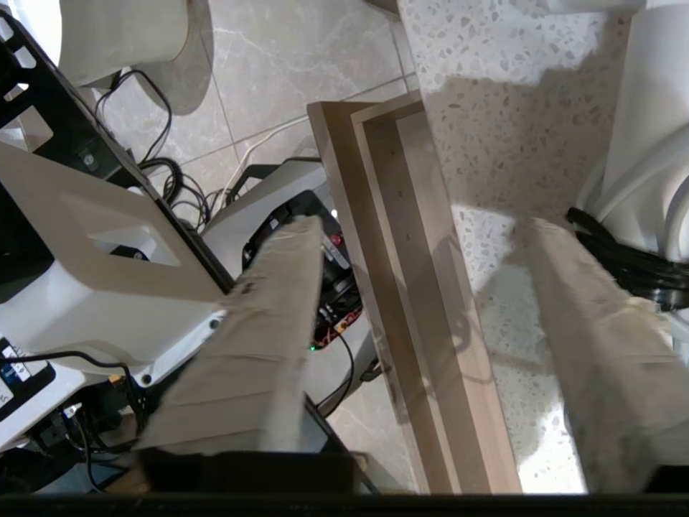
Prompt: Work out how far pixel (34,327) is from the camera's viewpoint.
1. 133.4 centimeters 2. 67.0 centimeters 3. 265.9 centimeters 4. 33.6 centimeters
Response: 4

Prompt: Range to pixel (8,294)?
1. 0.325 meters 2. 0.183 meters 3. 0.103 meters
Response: 1

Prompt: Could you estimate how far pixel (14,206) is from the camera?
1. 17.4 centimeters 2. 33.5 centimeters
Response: 2

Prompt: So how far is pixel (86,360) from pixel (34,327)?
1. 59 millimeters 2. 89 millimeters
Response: 2

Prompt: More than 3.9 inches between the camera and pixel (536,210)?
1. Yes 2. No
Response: 1

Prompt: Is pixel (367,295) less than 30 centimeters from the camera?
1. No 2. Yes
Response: 1

